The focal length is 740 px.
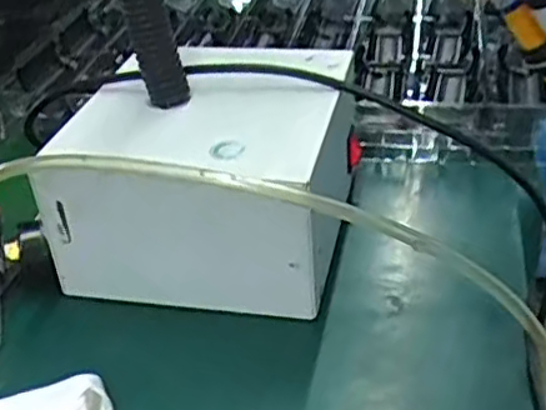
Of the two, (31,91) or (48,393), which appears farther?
(31,91)

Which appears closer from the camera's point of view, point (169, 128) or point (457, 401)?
point (457, 401)

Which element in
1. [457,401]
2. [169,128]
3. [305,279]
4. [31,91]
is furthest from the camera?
[31,91]

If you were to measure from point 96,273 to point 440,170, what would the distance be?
285 mm

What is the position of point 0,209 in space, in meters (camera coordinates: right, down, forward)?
(-0.186, 0.003, 0.510)

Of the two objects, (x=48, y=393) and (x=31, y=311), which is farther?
(x=31, y=311)

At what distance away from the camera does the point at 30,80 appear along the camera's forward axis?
0.70m

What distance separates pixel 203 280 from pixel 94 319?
75mm

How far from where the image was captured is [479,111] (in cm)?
59.6

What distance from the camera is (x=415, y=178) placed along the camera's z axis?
0.60m

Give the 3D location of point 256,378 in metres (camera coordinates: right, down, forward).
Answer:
(-0.009, 0.098, 0.420)

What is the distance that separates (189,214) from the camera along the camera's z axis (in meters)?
0.43

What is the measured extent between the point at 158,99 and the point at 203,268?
0.396ft

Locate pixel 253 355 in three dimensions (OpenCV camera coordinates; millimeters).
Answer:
(-12, 89, 436)

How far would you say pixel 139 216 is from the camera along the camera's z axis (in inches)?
17.58

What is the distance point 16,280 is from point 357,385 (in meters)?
0.23

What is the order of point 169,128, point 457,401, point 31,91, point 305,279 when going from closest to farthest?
point 457,401, point 305,279, point 169,128, point 31,91

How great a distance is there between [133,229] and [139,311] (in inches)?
2.35

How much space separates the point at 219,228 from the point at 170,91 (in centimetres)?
11.4

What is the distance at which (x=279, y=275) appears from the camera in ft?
1.46

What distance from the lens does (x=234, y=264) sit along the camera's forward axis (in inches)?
17.66

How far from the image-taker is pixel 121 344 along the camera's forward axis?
0.45m

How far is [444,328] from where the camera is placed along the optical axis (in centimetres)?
44.6
